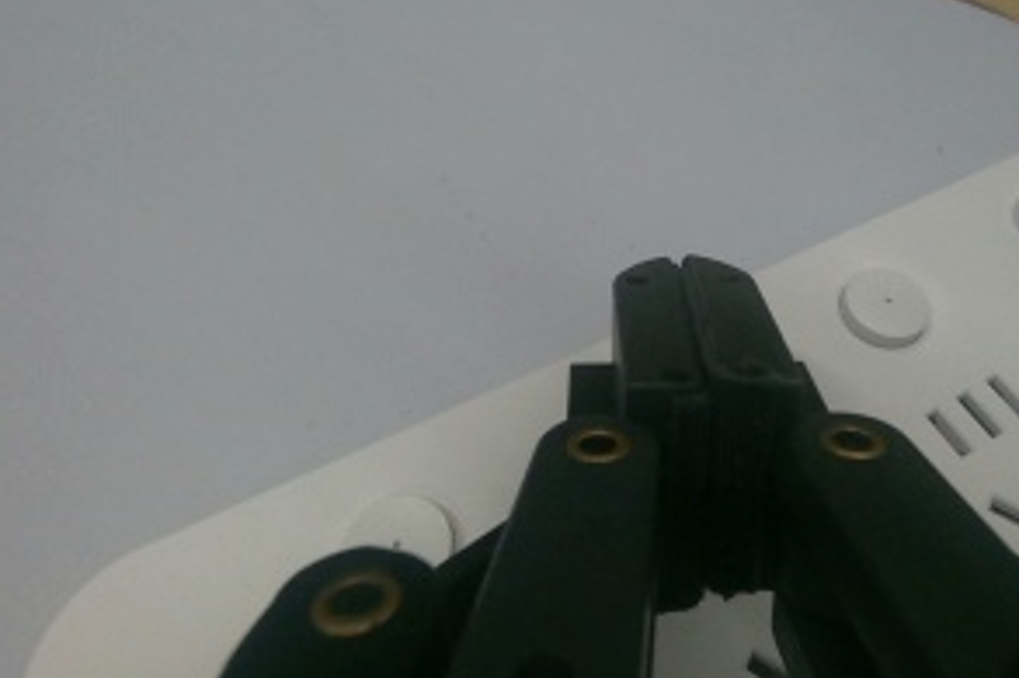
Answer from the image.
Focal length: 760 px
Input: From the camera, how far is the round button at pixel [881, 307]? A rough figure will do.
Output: approximately 5 in
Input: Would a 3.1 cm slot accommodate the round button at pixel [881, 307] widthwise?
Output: yes
